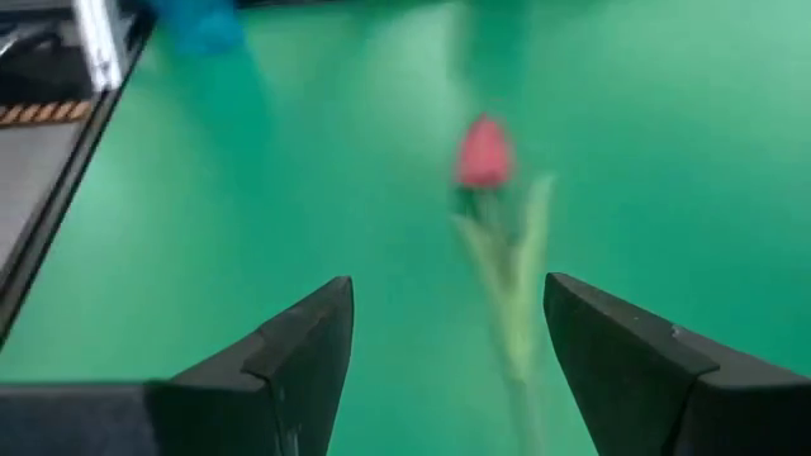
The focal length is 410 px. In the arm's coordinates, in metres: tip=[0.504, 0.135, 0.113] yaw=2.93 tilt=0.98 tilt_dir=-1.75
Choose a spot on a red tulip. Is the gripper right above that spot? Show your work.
Red tulip: at (483, 171)
Spot straight below the gripper: (437, 395)
Gap right in the picture ≈ 0.037 m
Gap up in the picture ≈ 0.139 m
Picture right, in the arm's axes = (cos(yaw), sin(yaw)) = (cos(2.93), sin(2.93)) = (-0.978, 0.210)
Picture up, in the arm's axes = (-sin(yaw), cos(yaw)) = (-0.210, -0.978)
Move = gap right × picture right + gap up × picture up = 0.037 × (-0.978, 0.210) + 0.139 × (-0.210, -0.978) = (-0.065, -0.128) m
Goal = tip + move = (0.504, 0.135) + (-0.065, -0.128) = (0.439, 0.007) m
Distance to move = √((-0.065)² + (-0.128)²) = 0.144 m
Lined up (within 0.02 m)? 0.144 ≥ 0.02, so no
